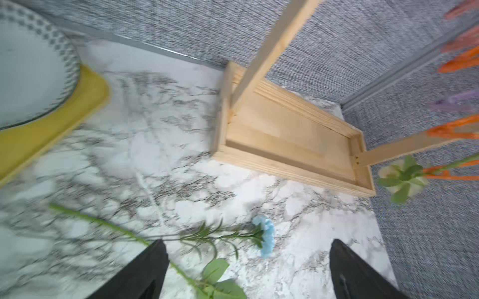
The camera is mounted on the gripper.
Check the distance from my fingertips to the light-blue bloom at (x=262, y=220). (Unit: meters) Number only.
0.253
